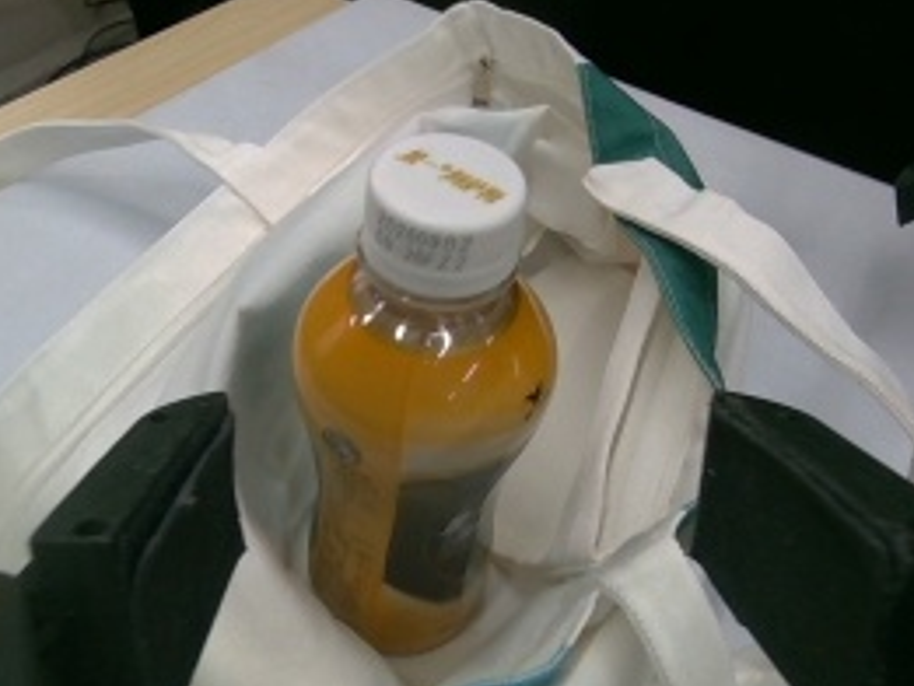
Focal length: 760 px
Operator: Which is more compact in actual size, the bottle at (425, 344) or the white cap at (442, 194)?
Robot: The white cap
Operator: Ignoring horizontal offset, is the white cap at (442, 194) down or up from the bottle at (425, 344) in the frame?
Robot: Up
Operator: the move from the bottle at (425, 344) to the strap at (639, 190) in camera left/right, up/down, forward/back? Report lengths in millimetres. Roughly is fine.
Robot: 76 millimeters right / 59 millimeters up / 108 millimeters forward
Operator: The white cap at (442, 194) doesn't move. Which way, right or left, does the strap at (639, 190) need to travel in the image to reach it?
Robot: Left
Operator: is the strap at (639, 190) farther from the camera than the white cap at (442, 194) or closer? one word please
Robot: Farther
